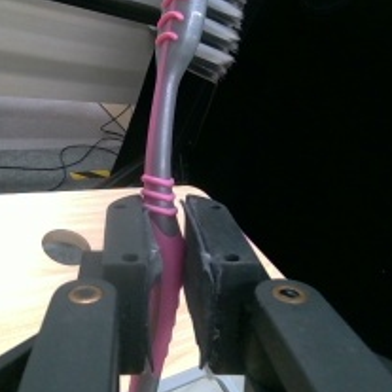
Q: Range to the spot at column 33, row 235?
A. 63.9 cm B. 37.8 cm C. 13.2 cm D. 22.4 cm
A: B
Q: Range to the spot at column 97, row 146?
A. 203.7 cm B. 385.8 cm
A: A
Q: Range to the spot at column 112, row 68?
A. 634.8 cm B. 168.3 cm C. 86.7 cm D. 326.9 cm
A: B
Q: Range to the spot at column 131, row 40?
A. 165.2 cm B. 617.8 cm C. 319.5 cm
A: A
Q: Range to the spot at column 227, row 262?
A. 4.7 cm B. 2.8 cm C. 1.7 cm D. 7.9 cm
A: D
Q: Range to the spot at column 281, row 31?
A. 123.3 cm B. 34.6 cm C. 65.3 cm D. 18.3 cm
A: A
